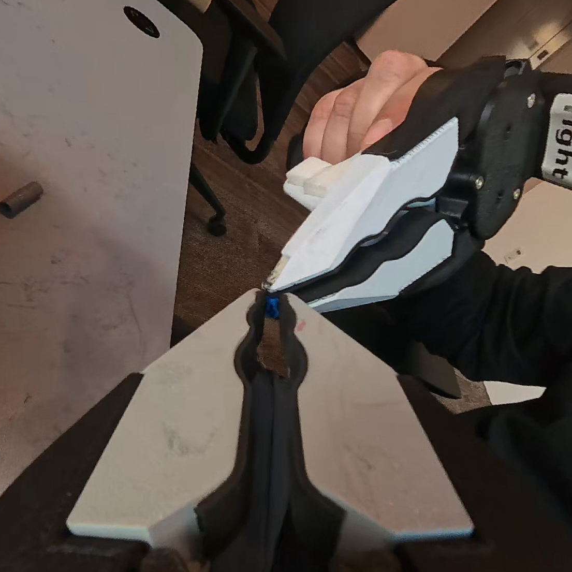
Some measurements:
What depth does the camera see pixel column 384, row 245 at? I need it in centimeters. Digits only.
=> 18.4
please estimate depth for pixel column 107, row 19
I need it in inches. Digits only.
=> 14.8
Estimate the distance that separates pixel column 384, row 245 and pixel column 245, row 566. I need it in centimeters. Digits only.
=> 23.9
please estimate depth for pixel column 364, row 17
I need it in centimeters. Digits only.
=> 93.3
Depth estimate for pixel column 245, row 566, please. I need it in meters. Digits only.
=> 0.268
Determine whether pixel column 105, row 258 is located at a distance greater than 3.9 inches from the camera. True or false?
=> true
